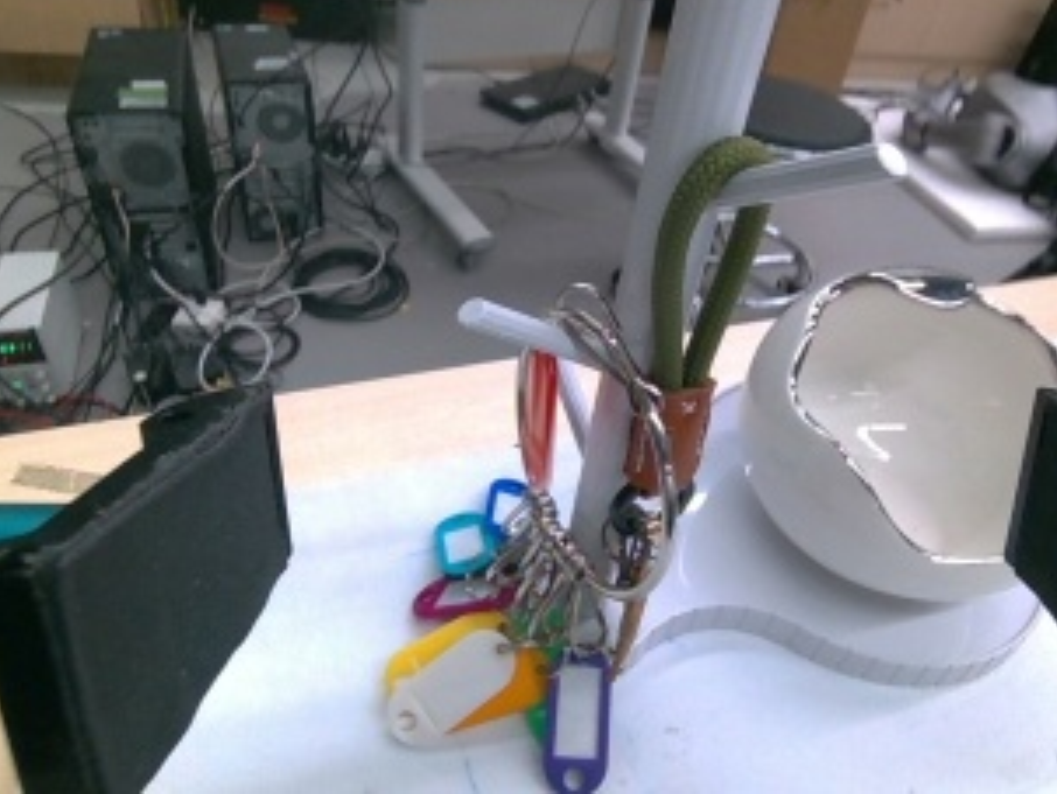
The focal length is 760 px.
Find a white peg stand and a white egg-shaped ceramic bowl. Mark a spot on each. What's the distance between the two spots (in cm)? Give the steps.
White peg stand: at (719, 71), depth ~ 15.4 cm
White egg-shaped ceramic bowl: at (894, 445), depth ~ 35.0 cm
Offset across the image ~ 15.2 cm
Depth offset = 35.0 - 15.4 = 19.6 cm
Straight-line distance = sqrt(offset across the image**2 + depth offset**2) = sqrt(15.2**2 + 19.6**2) = 24.8 cm
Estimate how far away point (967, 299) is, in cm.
29.4
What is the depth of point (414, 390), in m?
0.411
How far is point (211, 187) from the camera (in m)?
1.391
